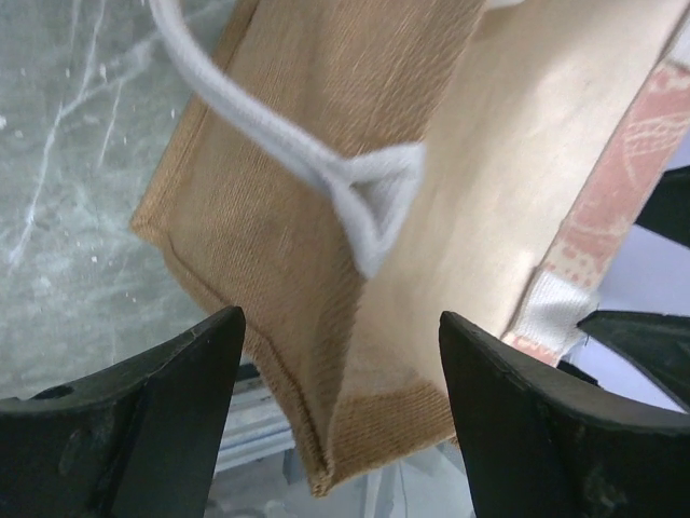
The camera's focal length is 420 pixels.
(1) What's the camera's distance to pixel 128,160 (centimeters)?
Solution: 29.8 centimeters
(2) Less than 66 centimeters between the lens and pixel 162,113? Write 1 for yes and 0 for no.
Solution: 1
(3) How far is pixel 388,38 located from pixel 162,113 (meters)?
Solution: 0.225 meters
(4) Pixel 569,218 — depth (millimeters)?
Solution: 226 millimeters
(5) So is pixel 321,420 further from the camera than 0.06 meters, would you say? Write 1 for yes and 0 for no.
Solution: 1
